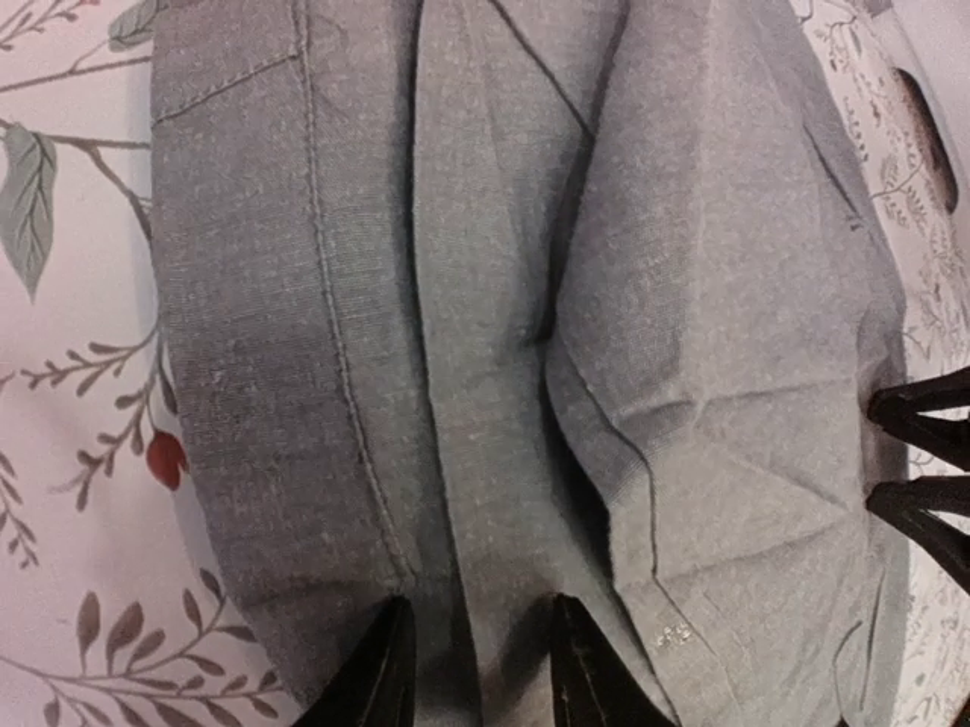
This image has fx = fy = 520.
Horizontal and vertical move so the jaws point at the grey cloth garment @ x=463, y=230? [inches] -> left by 0.2, then up by 2.6
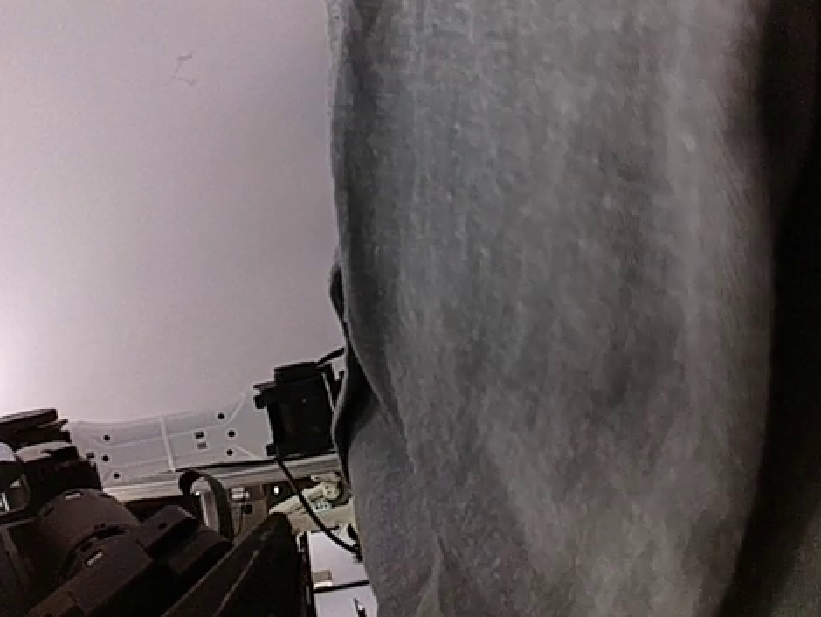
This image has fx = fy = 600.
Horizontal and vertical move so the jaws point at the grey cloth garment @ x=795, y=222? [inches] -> right by 1.2, then up by 2.6
